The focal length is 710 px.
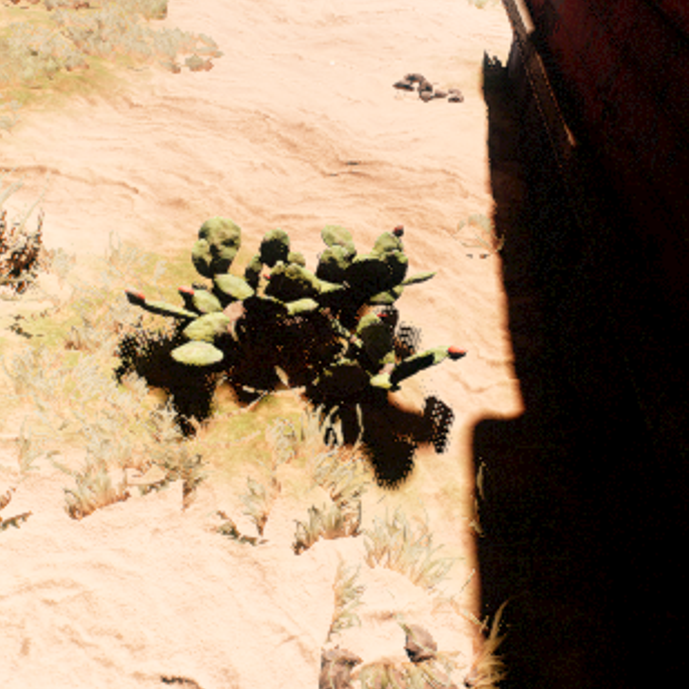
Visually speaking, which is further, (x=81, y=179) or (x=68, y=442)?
(x=81, y=179)

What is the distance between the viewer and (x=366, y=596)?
2.28m

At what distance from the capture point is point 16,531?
7.68 feet

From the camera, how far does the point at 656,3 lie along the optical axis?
2.41 metres

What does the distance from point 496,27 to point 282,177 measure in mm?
3749

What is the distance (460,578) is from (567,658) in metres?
0.41

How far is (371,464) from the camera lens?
2682 millimetres

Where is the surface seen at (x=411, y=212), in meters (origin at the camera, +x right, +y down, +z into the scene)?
(0.42, -0.80, 4.24)

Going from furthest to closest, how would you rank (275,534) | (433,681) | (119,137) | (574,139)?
(119,137) > (574,139) > (275,534) > (433,681)

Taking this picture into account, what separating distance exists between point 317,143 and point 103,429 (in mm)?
2821

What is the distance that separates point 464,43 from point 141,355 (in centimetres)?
467

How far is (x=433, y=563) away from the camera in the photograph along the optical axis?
7.59 feet

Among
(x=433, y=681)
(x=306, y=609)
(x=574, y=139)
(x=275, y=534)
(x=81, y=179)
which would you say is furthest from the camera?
(x=81, y=179)

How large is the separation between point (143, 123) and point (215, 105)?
60cm

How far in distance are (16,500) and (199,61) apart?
405 centimetres

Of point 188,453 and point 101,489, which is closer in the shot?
point 101,489

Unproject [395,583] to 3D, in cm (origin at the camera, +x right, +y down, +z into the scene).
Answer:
(18, 77, 233)

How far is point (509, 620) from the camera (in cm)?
227

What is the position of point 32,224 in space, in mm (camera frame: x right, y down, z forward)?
(-1473, -588, 3608)

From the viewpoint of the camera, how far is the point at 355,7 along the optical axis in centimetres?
707

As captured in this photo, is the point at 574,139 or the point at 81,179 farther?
the point at 81,179

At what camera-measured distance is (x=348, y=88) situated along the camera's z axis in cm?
561

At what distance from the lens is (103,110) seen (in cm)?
470
